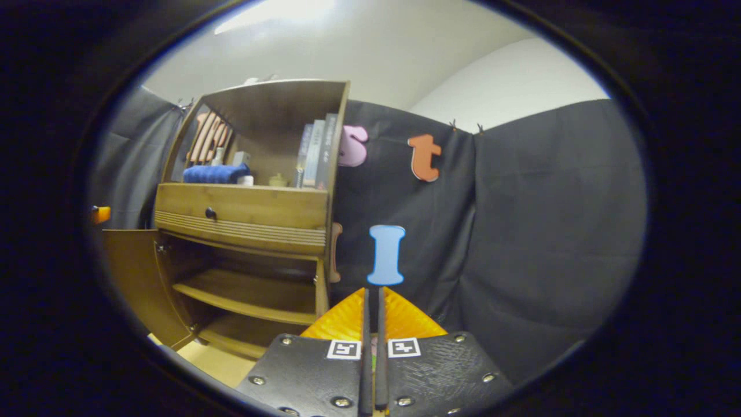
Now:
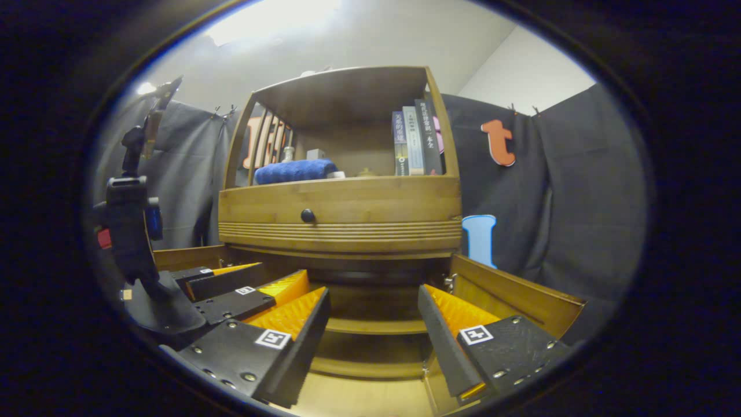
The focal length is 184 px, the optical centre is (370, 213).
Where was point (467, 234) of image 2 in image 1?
[374, 242]
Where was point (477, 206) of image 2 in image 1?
[388, 217]
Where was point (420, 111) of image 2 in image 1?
[328, 126]
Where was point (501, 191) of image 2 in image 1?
[415, 205]
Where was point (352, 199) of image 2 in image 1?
[240, 204]
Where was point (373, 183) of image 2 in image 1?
[259, 192]
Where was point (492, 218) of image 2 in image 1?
[401, 229]
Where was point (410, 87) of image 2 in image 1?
[329, 100]
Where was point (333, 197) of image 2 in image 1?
[229, 200]
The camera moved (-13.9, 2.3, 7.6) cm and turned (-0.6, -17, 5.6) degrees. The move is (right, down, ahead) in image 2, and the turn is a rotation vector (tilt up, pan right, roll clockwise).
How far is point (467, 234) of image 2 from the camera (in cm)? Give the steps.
Match in image 1: (374, 242)
Lens distortion: too large to triangulate
Depth by eye ≈ 66.0 cm
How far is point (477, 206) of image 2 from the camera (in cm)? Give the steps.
Match in image 1: (388, 217)
Lens distortion: too large to triangulate
Depth by eye ≈ 66.3 cm
